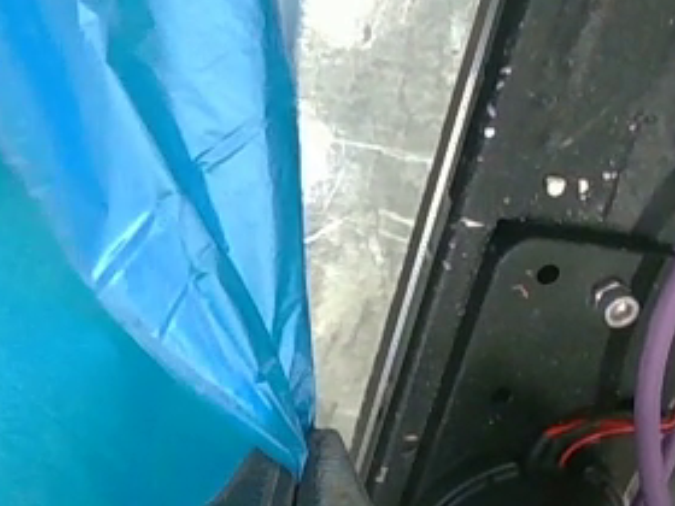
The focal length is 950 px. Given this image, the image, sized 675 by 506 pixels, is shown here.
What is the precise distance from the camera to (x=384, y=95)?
0.23 m

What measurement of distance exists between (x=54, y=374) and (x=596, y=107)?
0.497 feet

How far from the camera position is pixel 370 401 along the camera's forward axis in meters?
0.27

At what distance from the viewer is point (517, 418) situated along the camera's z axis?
27.5cm

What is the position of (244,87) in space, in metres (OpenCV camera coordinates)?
(-0.017, -0.031, 0.182)

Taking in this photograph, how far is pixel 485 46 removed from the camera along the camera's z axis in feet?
0.74

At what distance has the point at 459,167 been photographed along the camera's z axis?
0.24 m

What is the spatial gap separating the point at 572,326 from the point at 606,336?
1.1cm

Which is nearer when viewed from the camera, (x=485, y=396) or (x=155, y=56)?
(x=155, y=56)

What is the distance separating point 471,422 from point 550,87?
0.326 feet

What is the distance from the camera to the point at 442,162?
24.0 cm

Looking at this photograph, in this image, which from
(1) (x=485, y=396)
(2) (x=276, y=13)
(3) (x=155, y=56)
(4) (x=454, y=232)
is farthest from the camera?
(1) (x=485, y=396)

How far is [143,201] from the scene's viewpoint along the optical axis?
17.3 cm

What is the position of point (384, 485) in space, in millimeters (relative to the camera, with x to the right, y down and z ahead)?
(15, 72, 288)

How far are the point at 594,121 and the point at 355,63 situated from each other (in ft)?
0.20

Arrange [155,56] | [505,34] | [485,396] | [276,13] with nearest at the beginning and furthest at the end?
[155,56]
[276,13]
[505,34]
[485,396]

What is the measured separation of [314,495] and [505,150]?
0.15 meters

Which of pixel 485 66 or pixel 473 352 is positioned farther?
pixel 473 352

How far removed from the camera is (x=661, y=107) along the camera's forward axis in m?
0.24

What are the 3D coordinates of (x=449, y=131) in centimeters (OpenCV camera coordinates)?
(2.8, -3.0, 23.6)

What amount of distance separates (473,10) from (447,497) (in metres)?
0.14

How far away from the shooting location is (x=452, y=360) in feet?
0.88

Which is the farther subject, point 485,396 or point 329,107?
point 485,396
